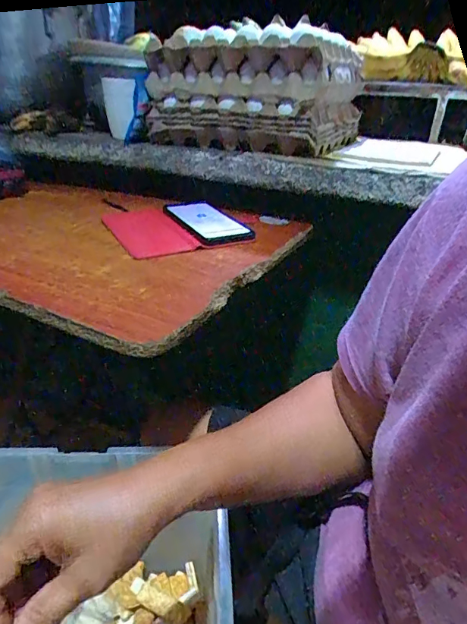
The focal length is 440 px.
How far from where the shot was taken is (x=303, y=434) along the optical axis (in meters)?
0.360

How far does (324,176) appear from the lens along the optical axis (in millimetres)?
616

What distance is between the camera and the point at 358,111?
0.782 m

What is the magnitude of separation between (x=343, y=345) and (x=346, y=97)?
53.7 centimetres

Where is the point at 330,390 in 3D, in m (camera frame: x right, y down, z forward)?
(0.087, 0.070, 0.391)

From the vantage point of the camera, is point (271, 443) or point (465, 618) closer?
point (465, 618)

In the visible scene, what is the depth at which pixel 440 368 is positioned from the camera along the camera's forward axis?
0.225m

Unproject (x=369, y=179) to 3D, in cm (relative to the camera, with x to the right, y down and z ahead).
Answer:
(18.6, -18.1, 59.5)

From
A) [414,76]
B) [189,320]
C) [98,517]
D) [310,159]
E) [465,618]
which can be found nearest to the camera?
[465,618]

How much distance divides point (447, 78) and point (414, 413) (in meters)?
0.794

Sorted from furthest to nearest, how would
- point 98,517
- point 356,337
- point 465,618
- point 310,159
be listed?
point 310,159
point 356,337
point 98,517
point 465,618

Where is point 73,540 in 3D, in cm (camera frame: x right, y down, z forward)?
(-9.3, 13.3, 25.4)

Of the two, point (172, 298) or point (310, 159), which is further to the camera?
point (310, 159)

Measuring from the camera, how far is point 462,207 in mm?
232

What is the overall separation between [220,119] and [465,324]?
1.769ft

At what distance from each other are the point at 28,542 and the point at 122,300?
0.805 ft

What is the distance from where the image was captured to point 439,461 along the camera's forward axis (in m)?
0.219

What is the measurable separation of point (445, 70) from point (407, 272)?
731 mm

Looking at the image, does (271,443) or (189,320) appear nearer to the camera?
(271,443)

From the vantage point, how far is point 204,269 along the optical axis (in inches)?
20.61

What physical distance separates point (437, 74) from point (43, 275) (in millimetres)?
770

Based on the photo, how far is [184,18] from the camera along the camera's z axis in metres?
0.805

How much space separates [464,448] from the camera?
21.0 centimetres
